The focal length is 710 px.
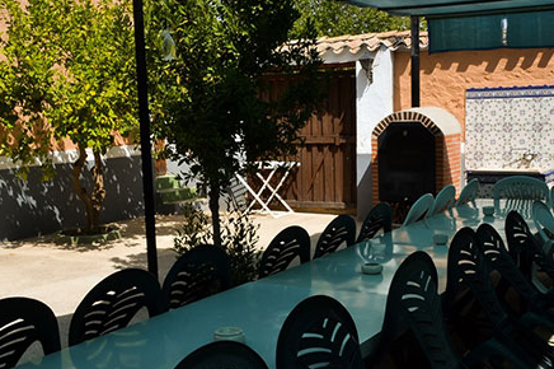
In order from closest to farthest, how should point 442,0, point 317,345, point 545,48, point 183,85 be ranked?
point 317,345 → point 183,85 → point 442,0 → point 545,48

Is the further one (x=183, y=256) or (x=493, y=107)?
(x=493, y=107)

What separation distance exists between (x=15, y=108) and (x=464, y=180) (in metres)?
7.05

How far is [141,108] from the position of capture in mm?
5421

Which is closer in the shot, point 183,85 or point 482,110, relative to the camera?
point 183,85

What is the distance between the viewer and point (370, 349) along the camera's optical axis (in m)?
3.13

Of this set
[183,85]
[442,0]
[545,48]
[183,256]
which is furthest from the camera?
[545,48]

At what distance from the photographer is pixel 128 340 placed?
10.6ft

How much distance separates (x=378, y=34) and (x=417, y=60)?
10.1 feet

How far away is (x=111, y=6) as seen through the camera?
10.8 m

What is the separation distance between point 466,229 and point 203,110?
106 inches

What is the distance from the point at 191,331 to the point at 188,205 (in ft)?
12.0

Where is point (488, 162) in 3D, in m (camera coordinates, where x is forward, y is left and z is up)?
(10.80, -3.25, 0.34)

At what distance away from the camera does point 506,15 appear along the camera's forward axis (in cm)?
863

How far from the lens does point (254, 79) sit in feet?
21.2

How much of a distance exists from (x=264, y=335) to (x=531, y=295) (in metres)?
2.38

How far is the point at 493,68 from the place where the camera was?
1053 cm

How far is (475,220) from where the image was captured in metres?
6.47

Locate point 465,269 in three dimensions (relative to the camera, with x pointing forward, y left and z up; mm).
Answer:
(4207, -1127, -504)

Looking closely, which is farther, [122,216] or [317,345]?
[122,216]

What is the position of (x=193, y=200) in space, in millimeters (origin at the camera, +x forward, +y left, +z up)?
(13713, 1589, -304)

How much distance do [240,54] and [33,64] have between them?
4.23 meters

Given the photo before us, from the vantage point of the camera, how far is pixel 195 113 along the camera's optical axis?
614 centimetres
